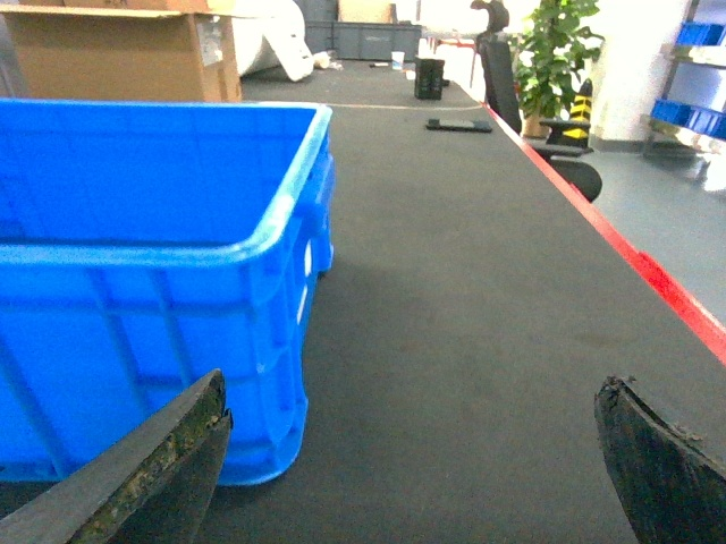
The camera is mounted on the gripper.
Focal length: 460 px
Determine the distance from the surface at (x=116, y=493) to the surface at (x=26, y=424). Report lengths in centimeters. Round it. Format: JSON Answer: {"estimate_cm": 26}
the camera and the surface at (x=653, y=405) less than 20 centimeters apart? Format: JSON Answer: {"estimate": true}
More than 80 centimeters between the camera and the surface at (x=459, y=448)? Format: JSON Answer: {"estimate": false}
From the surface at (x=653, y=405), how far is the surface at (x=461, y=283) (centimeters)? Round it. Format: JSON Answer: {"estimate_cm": 43}
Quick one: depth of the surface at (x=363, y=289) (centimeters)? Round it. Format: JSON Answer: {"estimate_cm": 49}
